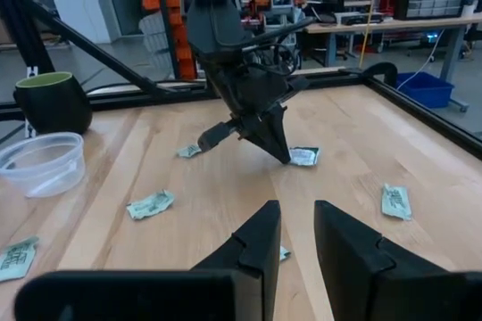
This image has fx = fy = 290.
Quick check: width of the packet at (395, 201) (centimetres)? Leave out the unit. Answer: 3.2
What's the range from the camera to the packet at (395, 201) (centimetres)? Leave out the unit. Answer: 34.2
